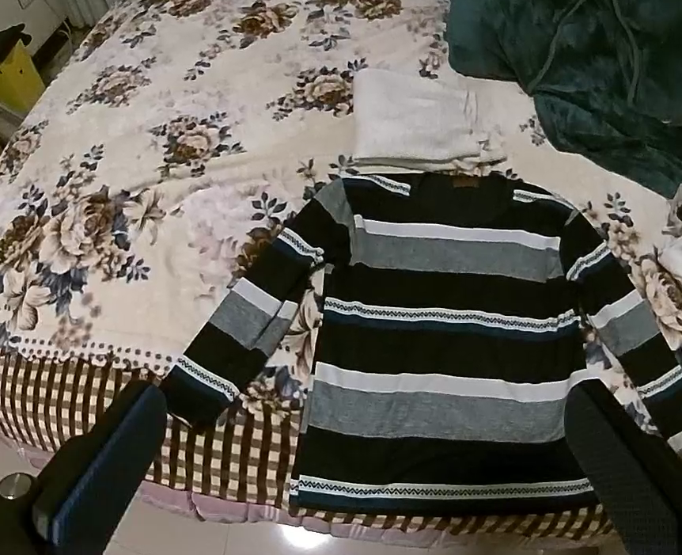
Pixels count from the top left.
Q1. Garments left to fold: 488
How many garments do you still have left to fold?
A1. I have 488 garments left to fold.

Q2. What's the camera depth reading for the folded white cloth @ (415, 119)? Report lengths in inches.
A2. 38.2

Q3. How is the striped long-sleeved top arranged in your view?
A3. Spread out flat, sleeves out

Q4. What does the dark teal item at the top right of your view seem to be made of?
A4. Soft, plush fabric

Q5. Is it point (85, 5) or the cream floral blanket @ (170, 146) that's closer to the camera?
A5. cream floral blanket @ (170, 146)

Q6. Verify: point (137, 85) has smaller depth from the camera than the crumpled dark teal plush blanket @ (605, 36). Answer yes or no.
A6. No

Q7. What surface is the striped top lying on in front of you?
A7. It is lying on a bed with a floral cover.

